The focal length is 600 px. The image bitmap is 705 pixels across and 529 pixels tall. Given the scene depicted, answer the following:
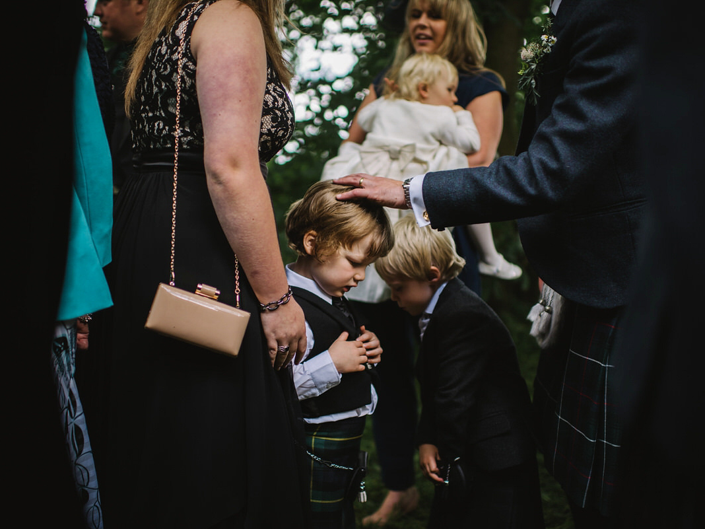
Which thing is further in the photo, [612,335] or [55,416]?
[612,335]

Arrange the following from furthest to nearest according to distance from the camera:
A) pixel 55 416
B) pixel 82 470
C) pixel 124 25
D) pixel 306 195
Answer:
pixel 124 25
pixel 306 195
pixel 82 470
pixel 55 416

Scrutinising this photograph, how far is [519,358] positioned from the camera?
19.2 feet

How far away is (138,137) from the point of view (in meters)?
1.62

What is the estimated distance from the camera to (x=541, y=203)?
5.00 feet

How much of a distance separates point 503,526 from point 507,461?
0.75ft

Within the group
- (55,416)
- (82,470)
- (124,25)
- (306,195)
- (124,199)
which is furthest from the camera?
(124,25)

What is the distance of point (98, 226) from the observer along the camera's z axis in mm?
1335

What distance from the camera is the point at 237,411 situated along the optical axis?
1.47 m

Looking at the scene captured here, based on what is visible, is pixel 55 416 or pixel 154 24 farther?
pixel 154 24

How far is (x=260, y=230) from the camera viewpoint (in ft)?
4.72

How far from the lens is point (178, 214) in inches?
59.5

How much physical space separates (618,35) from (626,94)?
0.13m

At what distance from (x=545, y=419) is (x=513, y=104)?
3.70 metres

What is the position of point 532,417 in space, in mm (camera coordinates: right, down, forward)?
(621, 529, 2089)

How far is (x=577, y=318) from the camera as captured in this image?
1.72 meters

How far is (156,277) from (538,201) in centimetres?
97

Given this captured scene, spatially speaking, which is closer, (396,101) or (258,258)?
(258,258)

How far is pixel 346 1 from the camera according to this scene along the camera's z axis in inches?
171

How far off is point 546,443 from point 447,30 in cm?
211

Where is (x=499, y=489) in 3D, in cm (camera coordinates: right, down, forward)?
(51, 79, 212)

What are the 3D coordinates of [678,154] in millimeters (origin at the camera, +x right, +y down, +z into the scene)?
(394, -133, 732)

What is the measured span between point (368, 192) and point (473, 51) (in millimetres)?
1685
